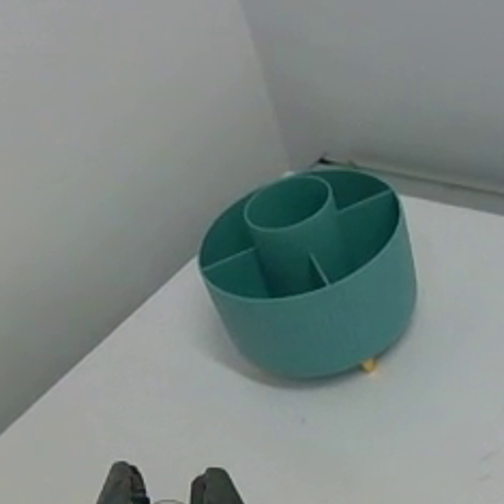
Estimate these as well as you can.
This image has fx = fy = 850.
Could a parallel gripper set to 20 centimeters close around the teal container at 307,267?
yes

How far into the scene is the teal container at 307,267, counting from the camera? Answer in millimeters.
Estimated at 572 millimeters.

